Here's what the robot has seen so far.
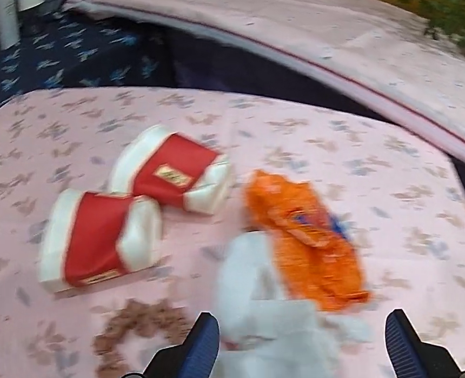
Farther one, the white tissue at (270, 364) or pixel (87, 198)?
pixel (87, 198)

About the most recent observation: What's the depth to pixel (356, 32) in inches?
22.5 in

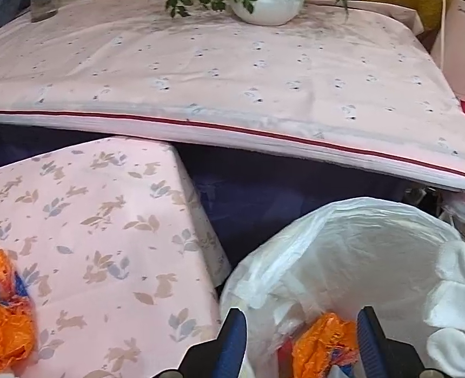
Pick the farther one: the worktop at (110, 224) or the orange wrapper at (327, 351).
the orange wrapper

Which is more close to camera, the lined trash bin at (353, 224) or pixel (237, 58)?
the lined trash bin at (353, 224)

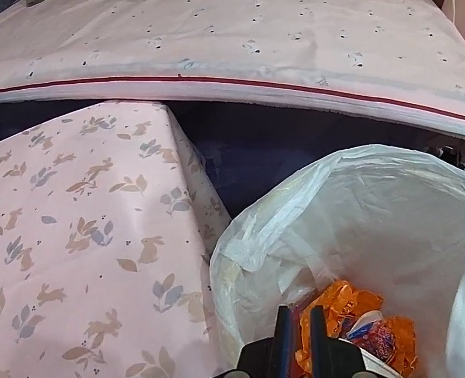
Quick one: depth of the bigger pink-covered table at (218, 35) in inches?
16.5 in

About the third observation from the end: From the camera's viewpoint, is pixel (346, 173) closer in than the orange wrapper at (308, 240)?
no

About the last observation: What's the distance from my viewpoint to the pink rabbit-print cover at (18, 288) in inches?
8.9 in

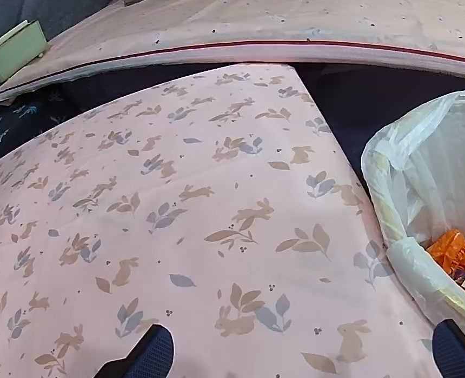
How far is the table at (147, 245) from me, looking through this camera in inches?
9.6 in

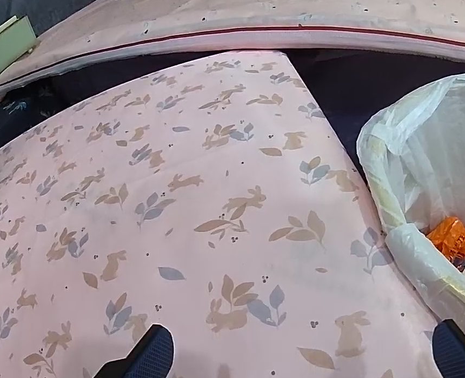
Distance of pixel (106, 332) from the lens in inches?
7.4 in

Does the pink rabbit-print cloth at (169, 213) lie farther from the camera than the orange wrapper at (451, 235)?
no

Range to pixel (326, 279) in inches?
6.8 in

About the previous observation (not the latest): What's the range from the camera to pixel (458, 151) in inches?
11.4 in

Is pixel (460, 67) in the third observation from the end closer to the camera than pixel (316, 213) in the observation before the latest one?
no

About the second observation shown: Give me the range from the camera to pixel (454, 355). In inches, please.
4.6 in

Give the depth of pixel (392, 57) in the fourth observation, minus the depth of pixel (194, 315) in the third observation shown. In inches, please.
5.6 in

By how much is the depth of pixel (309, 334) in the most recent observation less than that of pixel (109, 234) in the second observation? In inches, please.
5.9 in

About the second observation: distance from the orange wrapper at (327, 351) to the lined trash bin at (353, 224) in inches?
7.3 in

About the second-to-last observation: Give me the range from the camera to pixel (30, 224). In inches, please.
12.3 in

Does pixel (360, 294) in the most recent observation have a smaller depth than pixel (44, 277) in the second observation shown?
yes

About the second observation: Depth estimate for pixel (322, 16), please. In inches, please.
30.0 in

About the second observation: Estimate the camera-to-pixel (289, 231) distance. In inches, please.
11.2 in

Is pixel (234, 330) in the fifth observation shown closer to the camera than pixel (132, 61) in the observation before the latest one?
yes

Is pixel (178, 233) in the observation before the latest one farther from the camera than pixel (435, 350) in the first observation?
yes

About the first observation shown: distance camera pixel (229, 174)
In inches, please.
11.5 in

